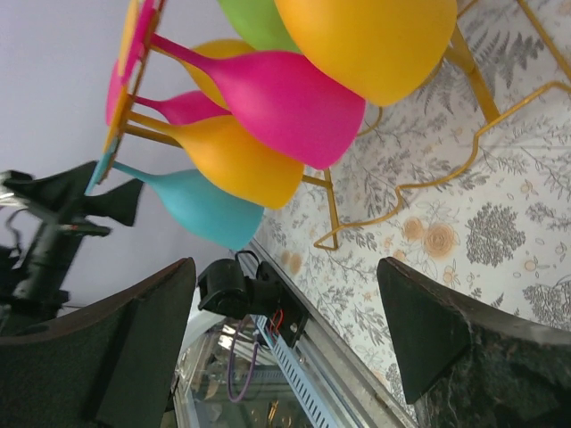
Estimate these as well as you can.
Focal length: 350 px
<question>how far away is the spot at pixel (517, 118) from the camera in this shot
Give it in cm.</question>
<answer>Maybe 34.2 cm.</answer>
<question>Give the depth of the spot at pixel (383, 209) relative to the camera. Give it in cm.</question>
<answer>About 47.3 cm from the camera.</answer>
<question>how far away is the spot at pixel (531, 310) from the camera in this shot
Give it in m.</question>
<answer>It's about 0.295 m away.</answer>
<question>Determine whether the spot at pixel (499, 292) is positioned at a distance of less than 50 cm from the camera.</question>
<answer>yes</answer>
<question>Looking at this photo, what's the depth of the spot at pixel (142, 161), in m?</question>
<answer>Maybe 0.760 m.</answer>
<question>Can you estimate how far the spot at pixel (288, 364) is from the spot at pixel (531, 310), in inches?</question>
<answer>15.1 in or so.</answer>
